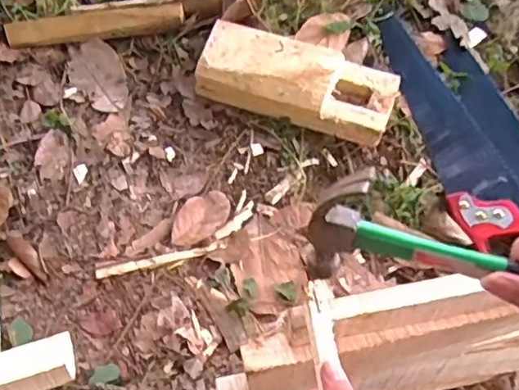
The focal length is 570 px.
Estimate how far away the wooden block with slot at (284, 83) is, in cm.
79.5
